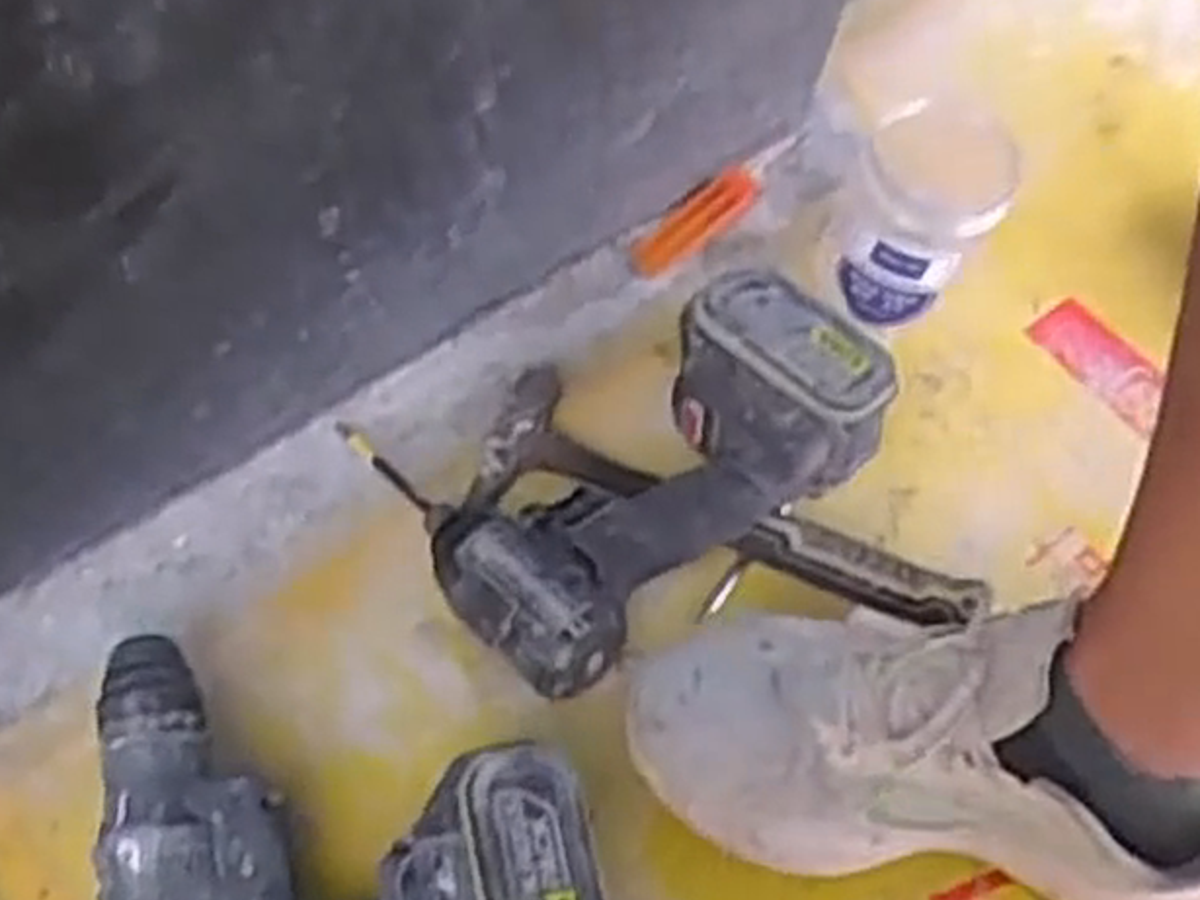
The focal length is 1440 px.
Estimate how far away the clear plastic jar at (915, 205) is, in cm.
80.2
